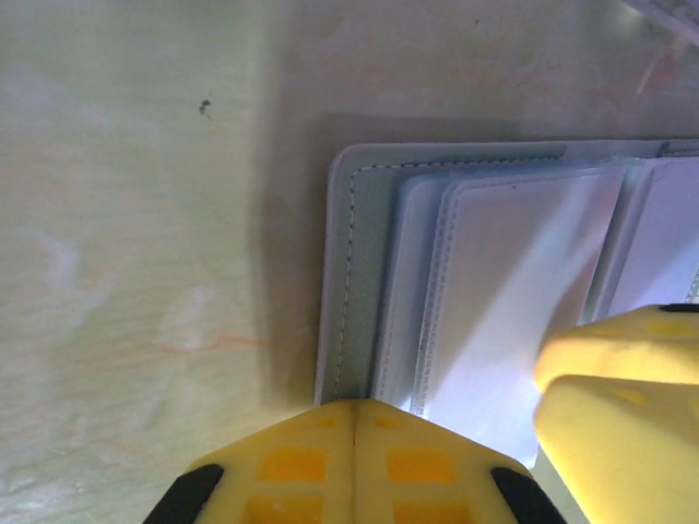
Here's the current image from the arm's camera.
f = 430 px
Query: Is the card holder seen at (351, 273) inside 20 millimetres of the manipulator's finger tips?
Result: No.
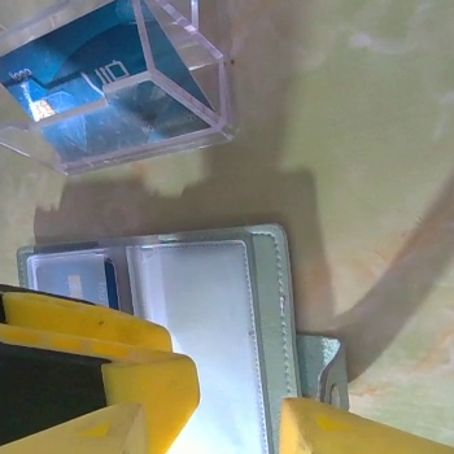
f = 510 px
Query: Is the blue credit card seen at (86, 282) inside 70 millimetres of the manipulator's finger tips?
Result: No.
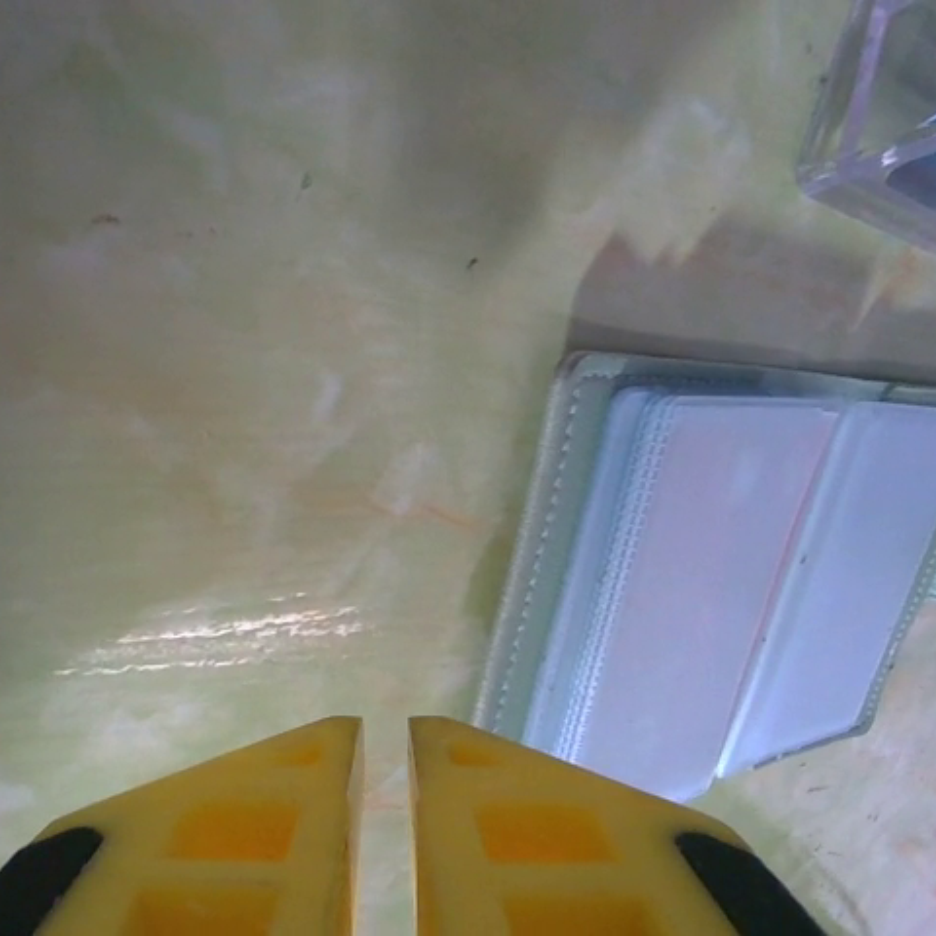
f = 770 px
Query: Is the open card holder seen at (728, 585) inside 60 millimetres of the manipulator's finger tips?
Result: No.
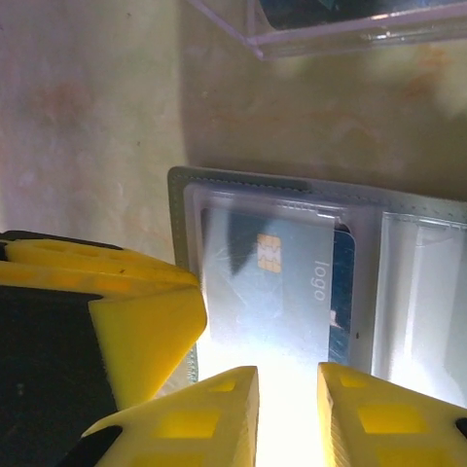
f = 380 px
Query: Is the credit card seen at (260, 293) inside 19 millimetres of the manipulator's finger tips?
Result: No.
